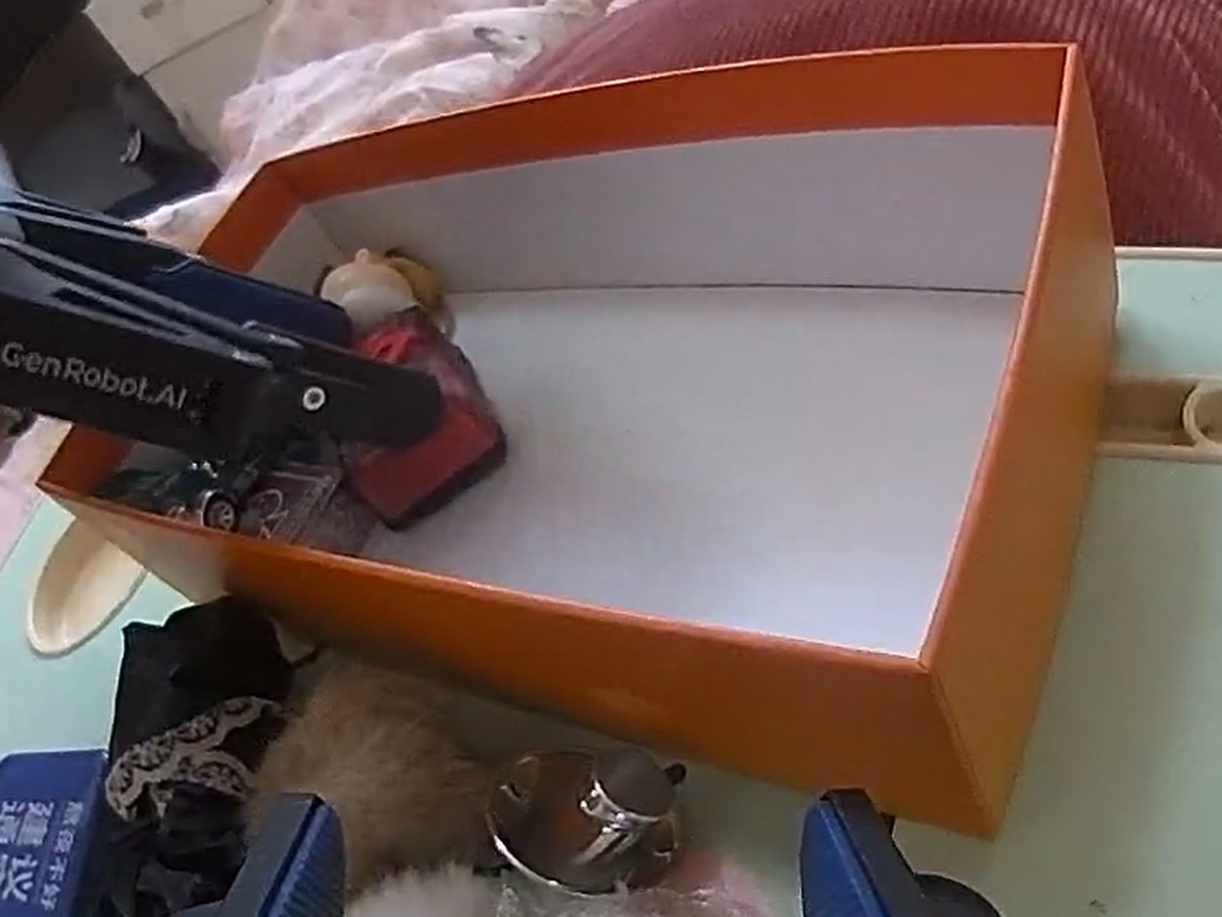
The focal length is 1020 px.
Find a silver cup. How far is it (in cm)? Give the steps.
Position in the image: (589, 817)
Opposite edges: (490, 822), (680, 822)
Apparent span = 680 - 490 = 190 px
True span ≈ 3.4 cm
Distance = focal length * true span / apparent span = 1020 * 3.4 / 190 = 18.3 cm
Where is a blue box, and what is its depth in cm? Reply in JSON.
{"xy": [18, 858], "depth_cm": 24.3}
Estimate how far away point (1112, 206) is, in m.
0.219
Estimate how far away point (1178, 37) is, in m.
0.226
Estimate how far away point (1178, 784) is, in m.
0.145
